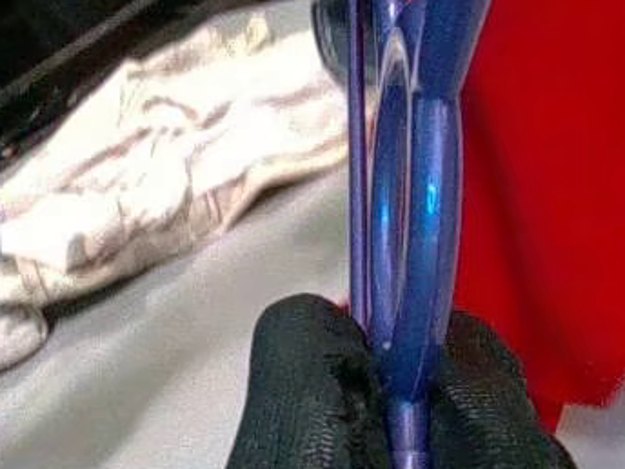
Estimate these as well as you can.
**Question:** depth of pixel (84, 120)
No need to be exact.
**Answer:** In this image, the depth of pixel (84, 120) is roughly 75cm.

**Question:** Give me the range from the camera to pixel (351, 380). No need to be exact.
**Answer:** From the viewpoint of this photo, pixel (351, 380) is 7cm away.

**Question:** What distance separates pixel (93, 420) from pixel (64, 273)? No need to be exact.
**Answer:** The distance separating pixel (93, 420) and pixel (64, 273) is roughly 11cm.

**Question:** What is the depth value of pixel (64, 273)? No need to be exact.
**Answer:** Pixel (64, 273) is at a depth of 46cm.

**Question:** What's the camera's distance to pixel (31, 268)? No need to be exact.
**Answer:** The camera depth at pixel (31, 268) is 46cm.

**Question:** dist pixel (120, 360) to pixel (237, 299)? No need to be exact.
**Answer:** Pixel (120, 360) and pixel (237, 299) are 8cm apart.

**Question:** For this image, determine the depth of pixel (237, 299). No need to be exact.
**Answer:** The distance between the camera and pixel (237, 299) comes out to 42cm.

